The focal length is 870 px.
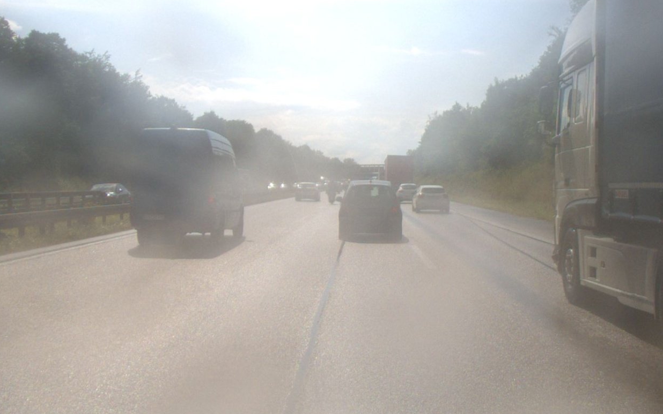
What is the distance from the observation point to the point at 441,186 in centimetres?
4524

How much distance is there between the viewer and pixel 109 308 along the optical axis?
10.4 meters

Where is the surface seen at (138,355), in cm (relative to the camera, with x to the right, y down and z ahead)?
(-168, 124, 771)

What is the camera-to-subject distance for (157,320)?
969 centimetres

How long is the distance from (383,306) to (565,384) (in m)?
4.12

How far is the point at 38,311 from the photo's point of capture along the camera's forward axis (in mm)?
10200

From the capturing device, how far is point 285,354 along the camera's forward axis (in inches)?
305

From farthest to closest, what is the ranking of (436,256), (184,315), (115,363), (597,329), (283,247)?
1. (283,247)
2. (436,256)
3. (184,315)
4. (597,329)
5. (115,363)

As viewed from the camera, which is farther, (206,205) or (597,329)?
(206,205)

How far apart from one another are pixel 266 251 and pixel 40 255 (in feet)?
15.0

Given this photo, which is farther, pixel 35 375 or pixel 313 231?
pixel 313 231

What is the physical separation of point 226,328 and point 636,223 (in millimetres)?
4833

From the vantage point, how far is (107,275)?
46.1 ft

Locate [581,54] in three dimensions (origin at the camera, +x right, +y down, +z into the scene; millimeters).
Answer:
(3238, -1880, 11036)

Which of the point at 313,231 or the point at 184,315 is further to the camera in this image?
the point at 313,231

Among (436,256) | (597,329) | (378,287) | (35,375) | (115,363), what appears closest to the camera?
(35,375)

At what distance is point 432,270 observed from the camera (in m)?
14.9

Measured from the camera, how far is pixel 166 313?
10.2 meters

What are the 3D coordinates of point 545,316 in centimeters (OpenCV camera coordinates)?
(248, 121, 994)

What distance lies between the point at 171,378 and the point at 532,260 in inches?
454

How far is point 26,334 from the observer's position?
8641 millimetres

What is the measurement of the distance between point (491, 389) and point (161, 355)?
289 centimetres

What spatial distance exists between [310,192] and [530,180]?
17.4 m
